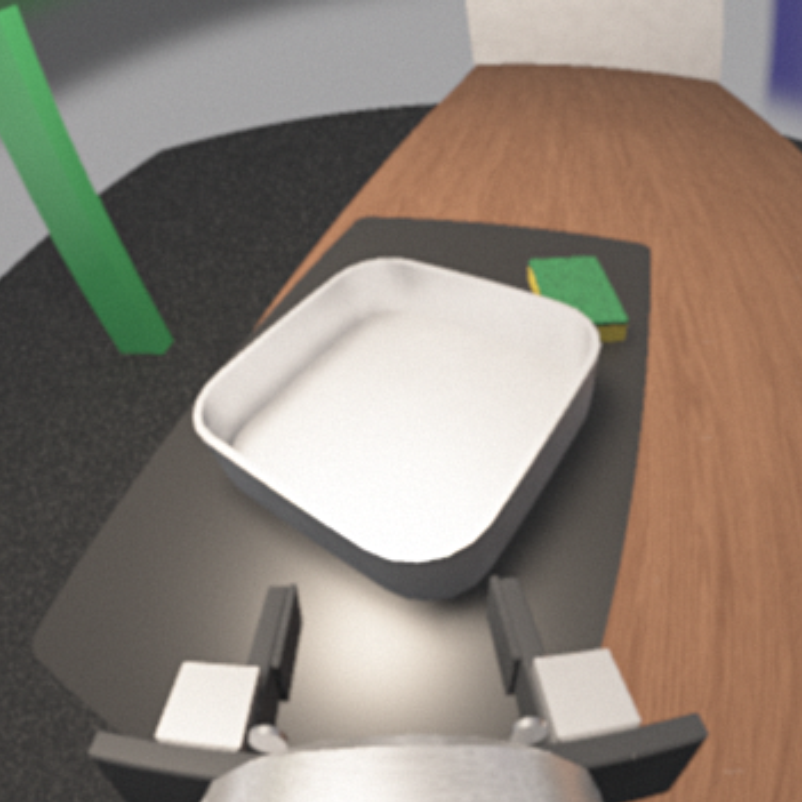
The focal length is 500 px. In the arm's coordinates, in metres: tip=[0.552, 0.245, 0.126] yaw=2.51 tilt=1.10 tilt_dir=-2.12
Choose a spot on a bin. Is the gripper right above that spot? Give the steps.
Bin: at (405, 419)
Where the gripper would land, going straight down: (446, 711)
Gap right in the image: about -0.014 m
Gap up in the image: about 0.221 m
Image right, in the arm's axes = (cos(yaw), sin(yaw)) = (cos(2.51), sin(2.51)) = (-0.807, 0.590)
Image up, in the arm's axes = (-sin(yaw), cos(yaw)) = (-0.590, -0.807)
Move = gap right * image right + gap up * image up = -0.014 * (-0.807, 0.590) + 0.221 * (-0.590, -0.807) = (-0.119, -0.187) m
Target = tip + move = (0.552, 0.245) + (-0.119, -0.187) = (0.433, 0.058) m
Length of the move = sqrt((-0.119)^2 + (-0.187)^2) = 0.222 m
Lined up (within 0.02 m)? 0.222 >= 0.02, so no
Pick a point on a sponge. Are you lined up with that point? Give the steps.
Sponge: at (581, 293)
Where the gripper would land, going straight down: (446, 711)
Gap right in the image: about 0.160 m
Gap up in the image: about 0.330 m
Image right, in the arm's axes = (cos(yaw), sin(yaw)) = (cos(2.51), sin(2.51)) = (-0.807, 0.590)
Image up, in the arm's axes = (-sin(yaw), cos(yaw)) = (-0.590, -0.807)
Move = gap right * image right + gap up * image up = 0.160 * (-0.807, 0.590) + 0.330 * (-0.590, -0.807) = (-0.324, -0.172) m
Target = tip + move = (0.552, 0.245) + (-0.324, -0.172) = (0.228, 0.073) m
Length of the move = sqrt((-0.324)^2 + (-0.172)^2) = 0.367 m
Lined up (within 0.02 m)? 0.367 >= 0.02, so no
